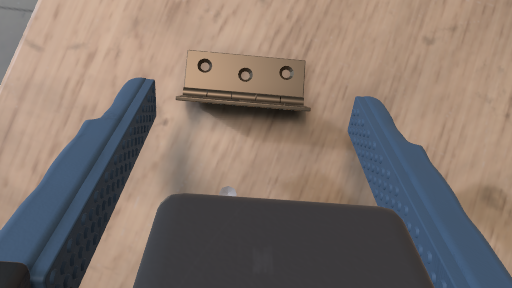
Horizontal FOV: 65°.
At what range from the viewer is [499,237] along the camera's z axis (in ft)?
0.710

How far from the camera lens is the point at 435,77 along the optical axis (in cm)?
22.5

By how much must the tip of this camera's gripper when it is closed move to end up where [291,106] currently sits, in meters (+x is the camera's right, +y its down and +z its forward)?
(0.017, -0.002, 0.023)

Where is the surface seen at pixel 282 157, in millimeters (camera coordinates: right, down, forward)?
(14, 7, 214)

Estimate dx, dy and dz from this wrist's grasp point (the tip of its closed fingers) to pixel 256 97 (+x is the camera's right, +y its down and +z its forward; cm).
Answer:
(0.1, -0.9, 4.4)

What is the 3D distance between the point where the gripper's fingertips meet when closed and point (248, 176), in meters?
0.055

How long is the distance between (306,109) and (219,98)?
4.4 centimetres

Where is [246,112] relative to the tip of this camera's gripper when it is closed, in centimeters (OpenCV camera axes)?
(-0.5, -0.1, 4.8)

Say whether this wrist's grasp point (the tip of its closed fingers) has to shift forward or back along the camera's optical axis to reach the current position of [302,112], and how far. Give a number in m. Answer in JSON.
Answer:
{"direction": "forward", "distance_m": 0.050}

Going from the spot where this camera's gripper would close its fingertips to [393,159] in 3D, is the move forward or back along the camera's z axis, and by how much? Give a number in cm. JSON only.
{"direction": "back", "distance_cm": 4.3}

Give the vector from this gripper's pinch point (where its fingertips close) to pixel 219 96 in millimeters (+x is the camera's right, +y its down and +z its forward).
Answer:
(-18, -9, 42)

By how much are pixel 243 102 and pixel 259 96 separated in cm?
2.3

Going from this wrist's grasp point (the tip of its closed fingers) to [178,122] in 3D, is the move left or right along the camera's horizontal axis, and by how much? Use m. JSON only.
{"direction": "left", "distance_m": 0.040}

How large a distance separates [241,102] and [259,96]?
2.4 centimetres

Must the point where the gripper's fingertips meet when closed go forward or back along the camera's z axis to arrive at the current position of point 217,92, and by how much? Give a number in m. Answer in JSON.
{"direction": "forward", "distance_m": 0.042}

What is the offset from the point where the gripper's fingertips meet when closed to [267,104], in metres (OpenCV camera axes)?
(0.006, -0.003, 0.023)

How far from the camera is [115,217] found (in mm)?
206

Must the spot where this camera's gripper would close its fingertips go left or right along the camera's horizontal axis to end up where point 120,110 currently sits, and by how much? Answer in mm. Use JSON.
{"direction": "left", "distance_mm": 45}

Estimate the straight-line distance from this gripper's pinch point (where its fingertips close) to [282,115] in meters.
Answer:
0.051

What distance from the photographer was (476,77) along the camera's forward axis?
0.226 metres
